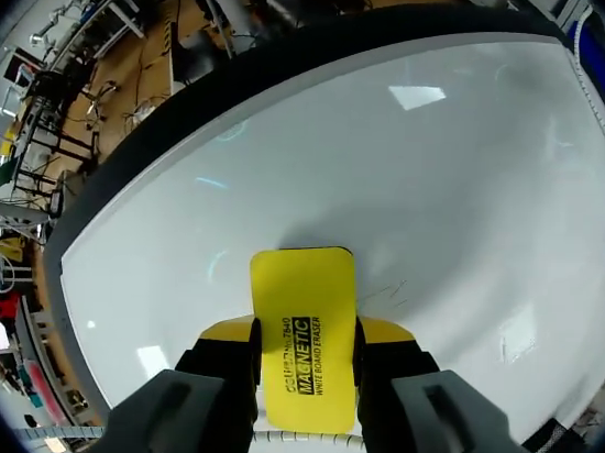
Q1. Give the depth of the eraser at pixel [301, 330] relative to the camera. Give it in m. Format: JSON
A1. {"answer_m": 0.094}

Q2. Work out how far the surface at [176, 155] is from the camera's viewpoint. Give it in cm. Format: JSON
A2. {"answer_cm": 15.2}

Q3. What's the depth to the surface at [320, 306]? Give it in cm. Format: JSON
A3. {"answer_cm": 9.5}

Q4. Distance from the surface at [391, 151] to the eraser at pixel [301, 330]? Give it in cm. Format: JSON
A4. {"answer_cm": 10.8}

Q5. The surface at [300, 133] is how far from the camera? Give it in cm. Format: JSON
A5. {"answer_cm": 13.5}

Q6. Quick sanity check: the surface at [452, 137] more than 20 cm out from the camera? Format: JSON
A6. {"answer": false}

